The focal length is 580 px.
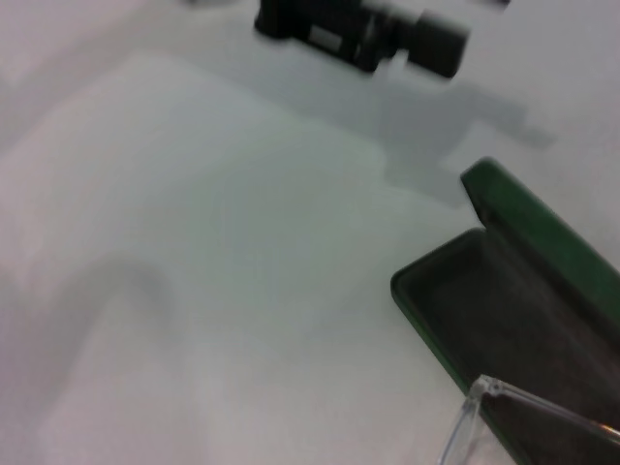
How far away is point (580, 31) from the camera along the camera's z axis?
42.7 cm

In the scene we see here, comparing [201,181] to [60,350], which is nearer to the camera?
[60,350]

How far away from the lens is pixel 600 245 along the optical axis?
1.089 feet

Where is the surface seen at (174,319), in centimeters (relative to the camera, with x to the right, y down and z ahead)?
(-8.3, 5.0, 34.5)

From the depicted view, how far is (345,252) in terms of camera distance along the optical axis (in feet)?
1.16

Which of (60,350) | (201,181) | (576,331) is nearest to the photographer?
(576,331)

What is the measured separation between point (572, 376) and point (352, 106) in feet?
0.77

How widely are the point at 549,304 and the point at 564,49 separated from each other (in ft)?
0.69

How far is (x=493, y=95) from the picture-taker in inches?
16.01

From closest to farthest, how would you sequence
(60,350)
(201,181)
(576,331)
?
(576,331)
(60,350)
(201,181)

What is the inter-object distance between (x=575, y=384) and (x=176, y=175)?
0.912 ft

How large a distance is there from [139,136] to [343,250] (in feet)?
0.62

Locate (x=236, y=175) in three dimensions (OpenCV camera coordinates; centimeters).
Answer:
(-5.4, -4.0, 40.1)

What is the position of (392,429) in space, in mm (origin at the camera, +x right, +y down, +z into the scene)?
(38, 97, 292)

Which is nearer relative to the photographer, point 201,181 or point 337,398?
point 337,398

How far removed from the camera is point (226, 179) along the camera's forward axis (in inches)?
15.76

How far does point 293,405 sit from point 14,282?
0.20 m

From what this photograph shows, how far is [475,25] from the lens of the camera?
1.474 feet

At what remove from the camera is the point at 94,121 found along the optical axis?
0.45m

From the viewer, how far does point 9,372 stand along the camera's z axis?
34.2 centimetres

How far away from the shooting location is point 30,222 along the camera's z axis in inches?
15.91

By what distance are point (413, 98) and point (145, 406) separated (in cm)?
26.7
